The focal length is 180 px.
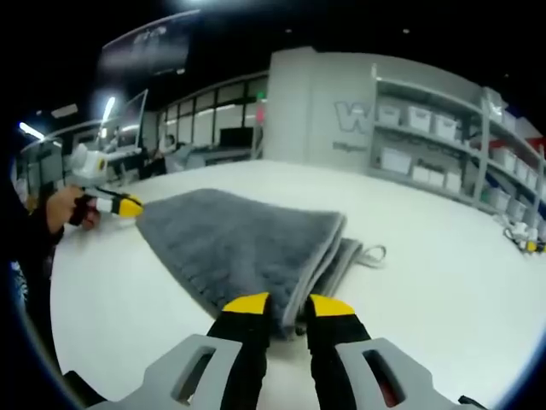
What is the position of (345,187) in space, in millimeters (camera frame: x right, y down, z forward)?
(218, -89, 611)

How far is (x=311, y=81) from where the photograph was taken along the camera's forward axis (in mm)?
2496

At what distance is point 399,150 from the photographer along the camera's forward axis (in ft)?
6.390

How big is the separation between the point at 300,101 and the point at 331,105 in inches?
22.01

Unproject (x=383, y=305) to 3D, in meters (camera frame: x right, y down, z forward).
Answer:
(0.100, 0.093, 0.145)

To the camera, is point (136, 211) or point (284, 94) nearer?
point (136, 211)

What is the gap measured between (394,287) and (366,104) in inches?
115.59

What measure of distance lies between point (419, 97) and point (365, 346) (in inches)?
101.65

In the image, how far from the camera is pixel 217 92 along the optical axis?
4040 mm

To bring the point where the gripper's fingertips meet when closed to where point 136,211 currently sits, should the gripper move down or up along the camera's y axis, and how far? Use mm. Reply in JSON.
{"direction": "up", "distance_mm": 58}

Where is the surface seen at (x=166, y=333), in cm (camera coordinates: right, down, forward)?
(-9.5, 9.8, 9.8)

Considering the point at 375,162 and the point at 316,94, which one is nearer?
the point at 375,162

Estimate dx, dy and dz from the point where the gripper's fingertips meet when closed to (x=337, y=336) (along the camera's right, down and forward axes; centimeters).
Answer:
(1.2, -0.2, -6.5)

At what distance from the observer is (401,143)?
190.1 cm

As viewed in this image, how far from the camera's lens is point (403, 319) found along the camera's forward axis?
4.83 inches

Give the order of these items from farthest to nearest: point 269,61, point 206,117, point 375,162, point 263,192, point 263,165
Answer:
1. point 206,117
2. point 269,61
3. point 375,162
4. point 263,165
5. point 263,192

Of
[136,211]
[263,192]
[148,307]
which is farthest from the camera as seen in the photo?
[263,192]

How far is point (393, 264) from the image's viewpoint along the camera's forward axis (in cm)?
20.8

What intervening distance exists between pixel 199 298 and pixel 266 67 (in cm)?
440.6

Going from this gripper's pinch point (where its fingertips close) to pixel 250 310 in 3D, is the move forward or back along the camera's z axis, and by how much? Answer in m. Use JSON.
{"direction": "back", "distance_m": 0.043}

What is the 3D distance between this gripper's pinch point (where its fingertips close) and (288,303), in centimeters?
2.3

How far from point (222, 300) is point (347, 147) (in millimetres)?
2913

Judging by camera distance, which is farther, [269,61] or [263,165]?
[269,61]

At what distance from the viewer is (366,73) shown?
2.021 m

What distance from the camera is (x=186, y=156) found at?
2.191 meters

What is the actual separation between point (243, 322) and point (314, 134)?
3070 millimetres

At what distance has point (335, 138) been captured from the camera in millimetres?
2646
